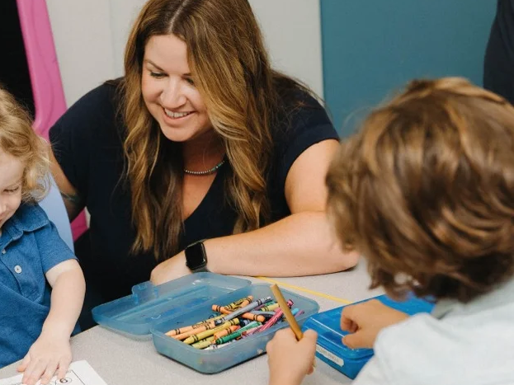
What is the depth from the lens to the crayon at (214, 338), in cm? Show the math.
Edge pixels: (195, 348), (238, 325)
Real size parallel to the image plane: about 7.0 cm
Apparent size = sqrt((238 - 195)^2 + (348 - 325)^2) = 49 px
Focal length: about 900 px
Depth = focal length * real size / apparent size = 900 * 7.0 / 49 = 128.6 cm
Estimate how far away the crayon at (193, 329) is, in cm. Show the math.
Edge pixels: (168, 336), (214, 321)
Real size parallel to the image plane: about 7.2 cm
Apparent size = sqrt((214 - 168)^2 + (336 - 321)^2) = 48 px
Depth = focal length * real size / apparent size = 900 * 7.2 / 48 = 135.0 cm
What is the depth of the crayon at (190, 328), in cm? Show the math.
Edge pixels: (165, 334), (222, 317)
Real size parallel to the image plane: about 8.8 cm
Apparent size = sqrt((222 - 165)^2 + (334 - 317)^2) = 59 px
Depth = focal length * real size / apparent size = 900 * 8.8 / 59 = 134.2 cm
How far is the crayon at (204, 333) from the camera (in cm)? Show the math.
Edge pixels: (184, 343), (231, 323)
Real size parallel to the image plane: about 7.4 cm
Apparent size = sqrt((231 - 184)^2 + (343 - 323)^2) = 51 px
Depth = focal length * real size / apparent size = 900 * 7.4 / 51 = 130.6 cm
